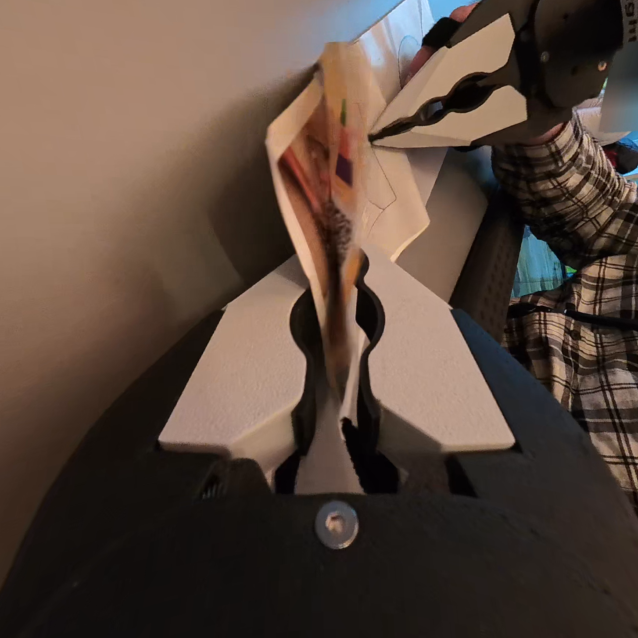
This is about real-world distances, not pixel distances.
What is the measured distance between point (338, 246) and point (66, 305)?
7.5 cm

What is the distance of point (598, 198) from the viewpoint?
0.386 metres

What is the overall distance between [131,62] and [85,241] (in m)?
0.059

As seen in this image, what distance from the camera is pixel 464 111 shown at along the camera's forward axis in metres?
0.201

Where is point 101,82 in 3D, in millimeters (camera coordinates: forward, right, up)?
(100, -63, 70)

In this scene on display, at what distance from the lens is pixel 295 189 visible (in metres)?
0.105

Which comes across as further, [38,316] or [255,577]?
[38,316]

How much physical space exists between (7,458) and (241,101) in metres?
0.135

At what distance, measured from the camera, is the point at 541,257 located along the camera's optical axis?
2887mm

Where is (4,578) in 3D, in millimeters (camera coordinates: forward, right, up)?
(90, -69, -56)

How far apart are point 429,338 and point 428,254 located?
215mm

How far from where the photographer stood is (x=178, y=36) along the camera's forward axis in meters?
0.117

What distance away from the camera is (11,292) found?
88 mm

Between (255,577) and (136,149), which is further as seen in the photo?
(136,149)

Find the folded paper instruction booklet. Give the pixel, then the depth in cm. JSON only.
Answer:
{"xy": [328, 177], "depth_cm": 11.4}

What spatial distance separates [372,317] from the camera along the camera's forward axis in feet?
0.322

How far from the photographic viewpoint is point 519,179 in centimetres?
37.9
